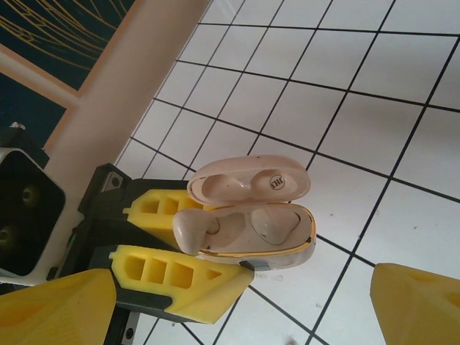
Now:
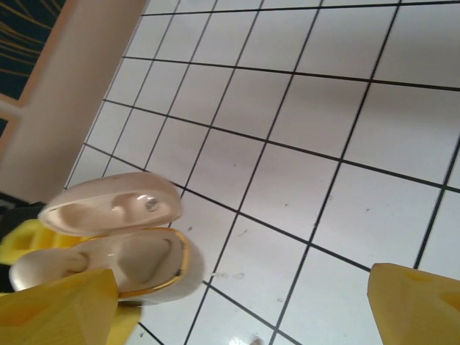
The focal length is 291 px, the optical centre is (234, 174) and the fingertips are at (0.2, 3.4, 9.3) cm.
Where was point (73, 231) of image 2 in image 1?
[204, 200]
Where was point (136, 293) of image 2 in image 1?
[267, 254]
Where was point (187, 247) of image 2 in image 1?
[313, 221]
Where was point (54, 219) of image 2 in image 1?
[197, 186]
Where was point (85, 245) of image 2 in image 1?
[218, 212]
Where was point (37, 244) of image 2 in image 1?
[162, 210]
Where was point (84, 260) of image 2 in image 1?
[217, 224]
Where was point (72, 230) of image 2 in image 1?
[204, 199]
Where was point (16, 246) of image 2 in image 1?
[143, 210]
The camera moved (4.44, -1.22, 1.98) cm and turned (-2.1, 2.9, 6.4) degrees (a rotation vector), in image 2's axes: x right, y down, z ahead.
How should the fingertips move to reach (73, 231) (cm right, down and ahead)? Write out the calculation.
Match in image 1: (204, 200)
Lens distortion: small
With the camera's turn undone = (204, 200) rotated by (2.1, -2.9, -6.4) degrees = (192, 193)
Shift in x = 192 − 73 = 119 px
Pixels from centre = 192 − 234 = -42 px
Depth = (focal length × move right − pixels from centre × move ahead) ÷ shift = (291 × 4.44 − (-42) × 1.98) ÷ 119 = (1292.04 − (-83.16)) ÷ 119 = 1375.2 ÷ 119 = 11.6 cm
Right of the camera = (x − centre x) × depth ÷ focal length = (73 − 234) × 11.6 ÷ 291 = -6.4 cm
Down from the camera = (y − centre y) × depth ÷ focal length = (231 − 174) × 11.6 ÷ 291 = 2.3 cm
From the fingertips = (right, down, depth) − fingertips = (-6.4, 2.3, 11.6) − (0.2, 3.4, 9.3) = (-6.6, -1.1, 2.3) cm
Between the fingers? no
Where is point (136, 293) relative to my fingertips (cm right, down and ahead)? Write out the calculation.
Match in image 1: (267, 254)
Lens distortion: small
With the camera's turn undone = (267, 254) rotated by (2.1, -2.9, -6.4) degrees = (260, 239)
Shift in x = 260 − 136 = 124 px
Pixels from centre = 260 − 234 = 26 px
Depth = (focal length × move right − pixels from centre × move ahead) ÷ shift = (291 × 4.44 − 26 × 1.98) ÷ 124 = (1292.04 − 51.48) ÷ 124 = 1240.56 ÷ 124 = 10.0 cm
Right of the camera = (x − centre x) × depth ÷ focal length = (136 − 234) × 10.0 ÷ 291 = -3.4 cm
Down from the camera = (y − centre y) × depth ÷ focal length = (293 − 174) × 10.0 ÷ 291 = 4.1 cm
From the fingertips = (right, down, depth) − fingertips = (-3.4, 4.1, 10.0) − (0.2, 3.4, 9.3) = (-3.6, 0.7, 0.7) cm
Between the fingers? maybe
